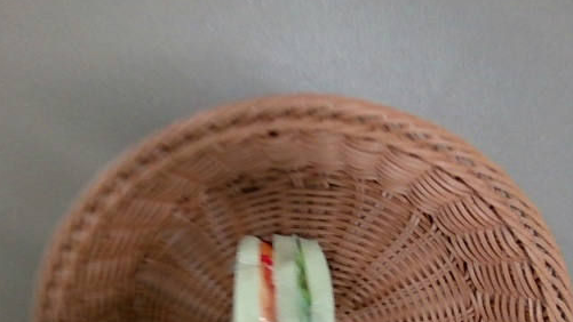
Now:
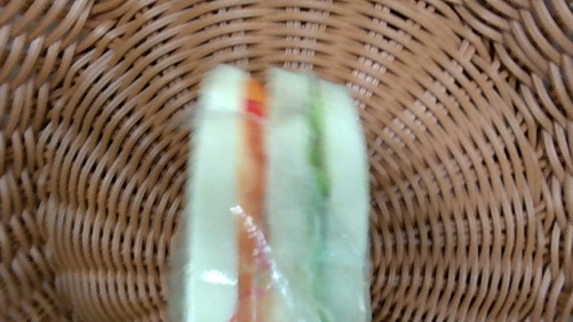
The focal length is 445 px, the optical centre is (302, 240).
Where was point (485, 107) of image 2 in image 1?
[429, 252]
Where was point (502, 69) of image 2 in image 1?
[438, 229]
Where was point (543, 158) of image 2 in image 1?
[469, 279]
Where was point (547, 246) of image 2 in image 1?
out of view
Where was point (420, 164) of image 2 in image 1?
[390, 288]
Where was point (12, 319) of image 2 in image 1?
out of view
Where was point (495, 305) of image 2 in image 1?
out of view
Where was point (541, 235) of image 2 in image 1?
out of view
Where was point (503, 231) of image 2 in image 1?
out of view
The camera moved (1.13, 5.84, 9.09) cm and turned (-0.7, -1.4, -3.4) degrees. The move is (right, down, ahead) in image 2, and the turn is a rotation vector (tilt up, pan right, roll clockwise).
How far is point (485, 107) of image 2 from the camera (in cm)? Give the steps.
In image 1: (429, 252)
Lens distortion: small
Corrected for the turn = (429, 252) rotated by (0.7, 1.4, 3.4) degrees = (440, 255)
Shift in y = 255 - 107 = 148 px
Pixels from centre = 255 - 240 = 15 px
Depth = (focal length · move down - pixels from centre · move ahead) / shift = (445 · 5.84 - 15 · 9.09) / 148 = (2598.8 - 136.35) / 148 = 2462.45 / 148 = 16.6 cm
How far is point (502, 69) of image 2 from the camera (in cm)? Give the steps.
In image 1: (438, 229)
Lens distortion: small
Corrected for the turn = (438, 229) rotated by (0.7, 1.4, 3.4) degrees = (451, 232)
Shift in y = 232 - 69 = 163 px
Pixels from centre = 232 - 240 = -8 px
Depth = (focal length · move down - pixels from centre · move ahead) / shift = (445 · 5.84 - (-8) · 9.09) / 163 = (2598.8 - (-72.72)) / 163 = 2671.52 / 163 = 16.4 cm
